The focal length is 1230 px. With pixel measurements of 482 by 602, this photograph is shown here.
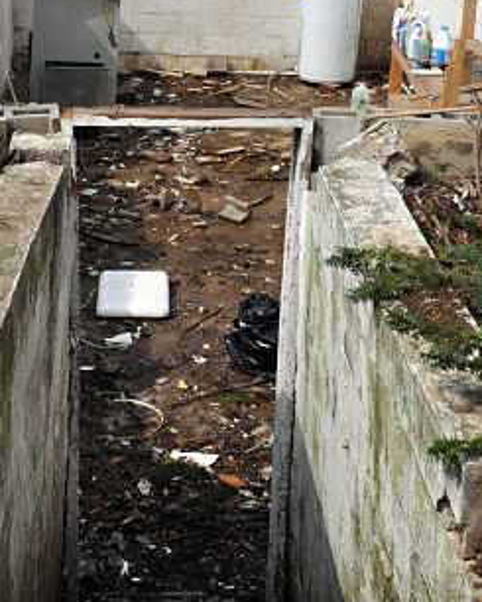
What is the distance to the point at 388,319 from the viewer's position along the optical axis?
4400mm

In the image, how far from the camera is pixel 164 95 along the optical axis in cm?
1615

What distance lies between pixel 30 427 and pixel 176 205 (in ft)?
17.3

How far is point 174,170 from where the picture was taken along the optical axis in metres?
10.6

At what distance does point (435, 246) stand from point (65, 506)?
8.19 feet

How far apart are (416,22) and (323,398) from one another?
7.40 meters

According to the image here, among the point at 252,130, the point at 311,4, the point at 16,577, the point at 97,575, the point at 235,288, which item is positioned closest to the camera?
the point at 16,577

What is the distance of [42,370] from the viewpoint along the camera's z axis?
5389 millimetres

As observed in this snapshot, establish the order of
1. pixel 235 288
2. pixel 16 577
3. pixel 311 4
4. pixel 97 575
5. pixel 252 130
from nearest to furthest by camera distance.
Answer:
pixel 16 577
pixel 97 575
pixel 235 288
pixel 252 130
pixel 311 4

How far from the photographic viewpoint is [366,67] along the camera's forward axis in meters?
17.0

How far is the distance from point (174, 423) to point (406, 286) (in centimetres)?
369

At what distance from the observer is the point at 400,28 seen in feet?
43.2

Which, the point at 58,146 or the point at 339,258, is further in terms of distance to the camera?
the point at 58,146

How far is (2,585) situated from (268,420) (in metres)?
3.91

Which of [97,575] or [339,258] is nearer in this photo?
[339,258]

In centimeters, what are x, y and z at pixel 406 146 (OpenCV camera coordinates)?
(82, -76, 603)

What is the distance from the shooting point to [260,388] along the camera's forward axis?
8311 millimetres

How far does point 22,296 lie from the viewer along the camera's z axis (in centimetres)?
463

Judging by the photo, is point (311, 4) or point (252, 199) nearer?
point (252, 199)

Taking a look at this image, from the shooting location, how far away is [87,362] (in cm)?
828

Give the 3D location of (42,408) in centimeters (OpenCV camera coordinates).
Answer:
(-86, 45, 538)

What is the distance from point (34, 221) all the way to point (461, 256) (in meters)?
1.74

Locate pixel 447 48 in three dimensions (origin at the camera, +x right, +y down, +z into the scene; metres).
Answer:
(2.07, -2.52, 12.11)
